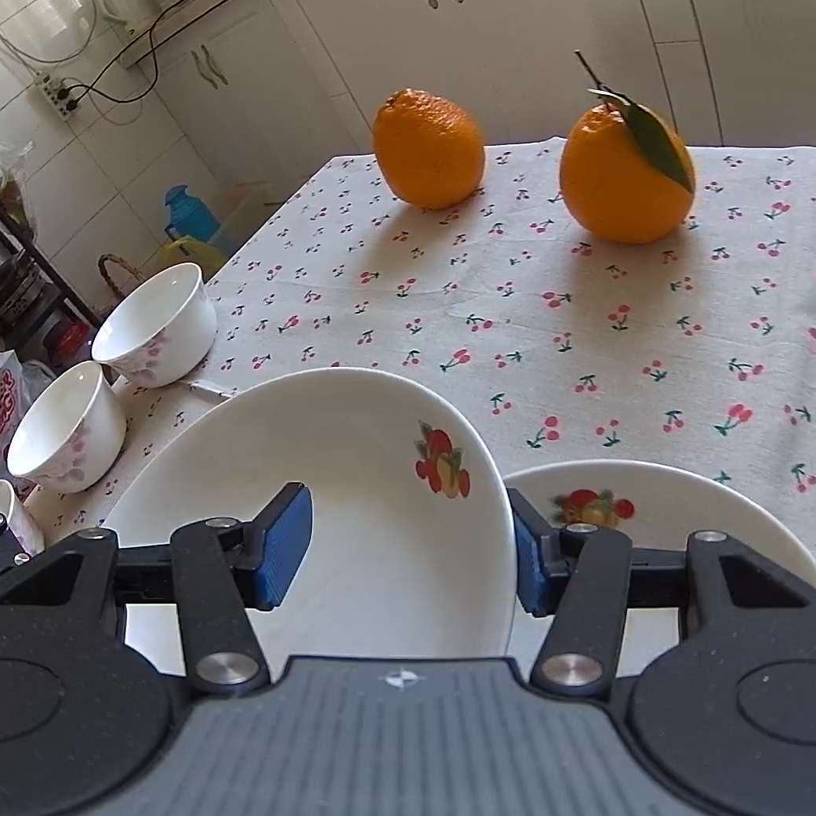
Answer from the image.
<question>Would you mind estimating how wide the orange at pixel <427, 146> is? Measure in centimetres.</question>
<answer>8.5 cm</answer>
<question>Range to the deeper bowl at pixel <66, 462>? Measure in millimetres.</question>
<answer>356 mm</answer>
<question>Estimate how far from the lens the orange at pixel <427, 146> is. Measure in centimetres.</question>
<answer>39.2 cm</answer>
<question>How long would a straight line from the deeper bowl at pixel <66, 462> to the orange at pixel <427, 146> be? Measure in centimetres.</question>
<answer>33.7 cm</answer>
